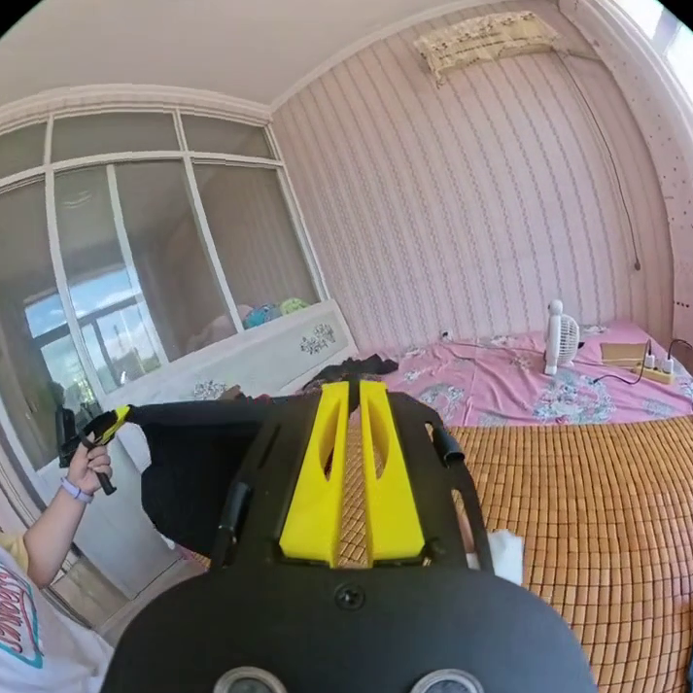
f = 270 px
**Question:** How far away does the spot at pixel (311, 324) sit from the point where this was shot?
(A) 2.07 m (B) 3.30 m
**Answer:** (A) 2.07 m

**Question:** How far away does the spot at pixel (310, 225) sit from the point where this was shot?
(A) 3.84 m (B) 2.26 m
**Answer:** (B) 2.26 m

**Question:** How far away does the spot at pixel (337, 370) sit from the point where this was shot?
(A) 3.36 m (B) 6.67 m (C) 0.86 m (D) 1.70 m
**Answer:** (D) 1.70 m

